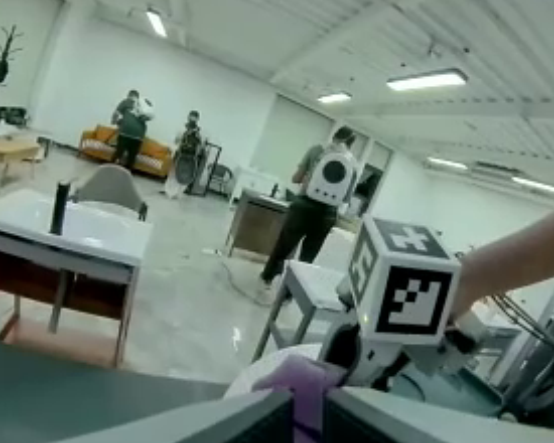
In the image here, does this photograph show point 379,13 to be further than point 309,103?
No

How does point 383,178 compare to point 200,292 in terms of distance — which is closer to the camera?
point 200,292

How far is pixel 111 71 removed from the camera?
14.855ft

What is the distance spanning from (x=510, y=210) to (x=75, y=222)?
507.8cm

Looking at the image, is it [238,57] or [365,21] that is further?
[238,57]

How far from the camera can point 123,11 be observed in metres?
4.25

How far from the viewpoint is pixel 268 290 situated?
288.6cm

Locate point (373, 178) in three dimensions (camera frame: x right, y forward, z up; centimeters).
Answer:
(153.2, 467.0, 70.8)

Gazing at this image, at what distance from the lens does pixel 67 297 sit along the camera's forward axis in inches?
43.75

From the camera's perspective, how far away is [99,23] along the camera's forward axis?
4225 mm

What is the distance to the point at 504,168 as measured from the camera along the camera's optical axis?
149.47 inches

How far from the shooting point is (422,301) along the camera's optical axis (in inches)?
7.67

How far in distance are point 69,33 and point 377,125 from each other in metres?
5.37

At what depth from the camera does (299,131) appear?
491.7cm

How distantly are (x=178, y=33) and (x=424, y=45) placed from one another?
3.83 meters

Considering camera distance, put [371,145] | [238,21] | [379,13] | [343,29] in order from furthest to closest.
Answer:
1. [371,145]
2. [238,21]
3. [343,29]
4. [379,13]

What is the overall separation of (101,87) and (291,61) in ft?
10.19

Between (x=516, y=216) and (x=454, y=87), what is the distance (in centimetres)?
219.7

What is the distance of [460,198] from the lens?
4263mm

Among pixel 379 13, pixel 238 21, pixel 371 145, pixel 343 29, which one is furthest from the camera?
pixel 371 145

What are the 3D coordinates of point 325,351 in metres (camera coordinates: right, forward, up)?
(0.049, 0.300, -0.138)

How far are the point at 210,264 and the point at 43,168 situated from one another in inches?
116.58

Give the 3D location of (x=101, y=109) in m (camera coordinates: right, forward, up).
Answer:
(-2.927, 4.663, 1.866)
